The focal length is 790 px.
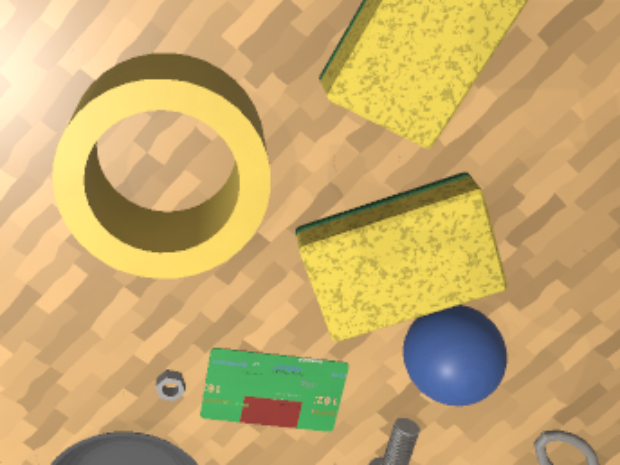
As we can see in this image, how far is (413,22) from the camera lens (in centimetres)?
37.1

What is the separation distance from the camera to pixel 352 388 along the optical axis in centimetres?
50.9

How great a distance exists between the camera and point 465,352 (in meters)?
0.441

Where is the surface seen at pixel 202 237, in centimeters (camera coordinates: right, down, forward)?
(-5.5, 0.2, 40.2)

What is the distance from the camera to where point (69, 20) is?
38.4 cm

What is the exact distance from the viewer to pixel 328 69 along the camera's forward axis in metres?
0.401

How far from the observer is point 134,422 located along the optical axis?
1.652 ft

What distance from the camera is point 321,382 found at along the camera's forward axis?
50.4 cm

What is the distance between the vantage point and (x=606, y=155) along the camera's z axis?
45.4 centimetres
